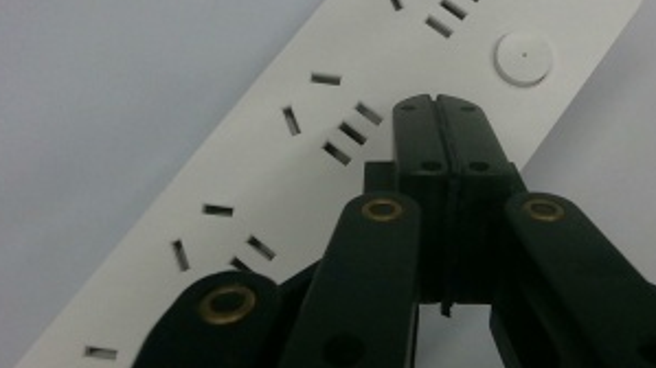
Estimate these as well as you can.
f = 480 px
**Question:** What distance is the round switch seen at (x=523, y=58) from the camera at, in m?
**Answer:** 0.120

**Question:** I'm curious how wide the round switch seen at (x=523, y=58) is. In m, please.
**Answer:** 0.014

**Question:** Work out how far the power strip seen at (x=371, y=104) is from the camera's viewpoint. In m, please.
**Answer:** 0.119

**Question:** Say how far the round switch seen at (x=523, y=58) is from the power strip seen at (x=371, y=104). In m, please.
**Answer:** 0.040

